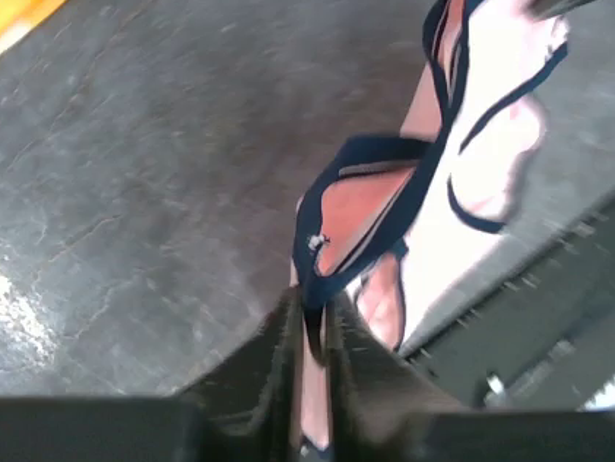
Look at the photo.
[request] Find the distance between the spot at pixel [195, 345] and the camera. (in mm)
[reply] 311
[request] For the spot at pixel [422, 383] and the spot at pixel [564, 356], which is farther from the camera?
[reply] spot at pixel [564, 356]
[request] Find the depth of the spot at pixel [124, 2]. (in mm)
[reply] 291
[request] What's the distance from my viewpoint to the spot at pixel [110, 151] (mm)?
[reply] 292
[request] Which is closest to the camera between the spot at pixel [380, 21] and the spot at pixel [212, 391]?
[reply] spot at pixel [212, 391]
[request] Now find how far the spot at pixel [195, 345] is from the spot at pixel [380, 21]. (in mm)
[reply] 216
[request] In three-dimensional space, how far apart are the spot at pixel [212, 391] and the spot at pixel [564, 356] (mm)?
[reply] 374
